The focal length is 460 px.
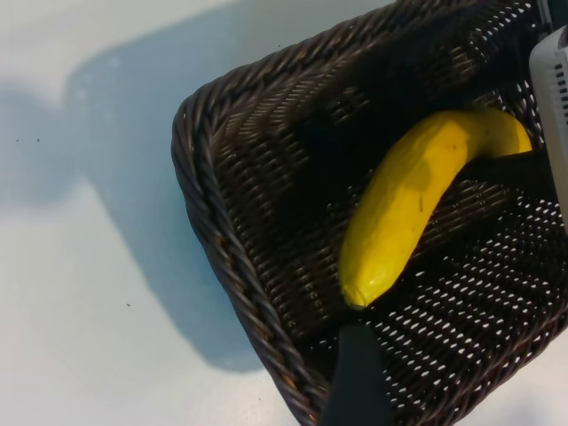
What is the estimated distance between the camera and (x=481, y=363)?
0.154 m

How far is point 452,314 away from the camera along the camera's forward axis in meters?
0.172

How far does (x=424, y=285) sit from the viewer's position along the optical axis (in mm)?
185

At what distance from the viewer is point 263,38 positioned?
18.7 centimetres

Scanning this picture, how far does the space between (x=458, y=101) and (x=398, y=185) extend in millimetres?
68

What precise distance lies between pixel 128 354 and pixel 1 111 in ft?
0.304

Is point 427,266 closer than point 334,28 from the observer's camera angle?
No

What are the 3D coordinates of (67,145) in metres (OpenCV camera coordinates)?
(-0.076, -0.019, 0.158)

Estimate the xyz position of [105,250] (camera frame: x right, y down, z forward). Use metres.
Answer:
(-0.065, 0.017, 0.162)

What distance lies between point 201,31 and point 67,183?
2.96 inches

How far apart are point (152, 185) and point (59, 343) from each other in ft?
0.203

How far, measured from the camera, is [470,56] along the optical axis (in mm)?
191

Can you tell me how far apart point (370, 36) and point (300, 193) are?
6.4cm

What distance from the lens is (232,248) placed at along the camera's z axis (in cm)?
13.2

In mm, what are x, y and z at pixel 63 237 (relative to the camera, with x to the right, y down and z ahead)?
(-77, 12, 157)

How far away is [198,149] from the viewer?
12.8cm

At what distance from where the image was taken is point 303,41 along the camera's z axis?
0.444ft

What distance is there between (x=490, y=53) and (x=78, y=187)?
0.168 meters

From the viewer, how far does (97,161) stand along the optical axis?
16.2cm
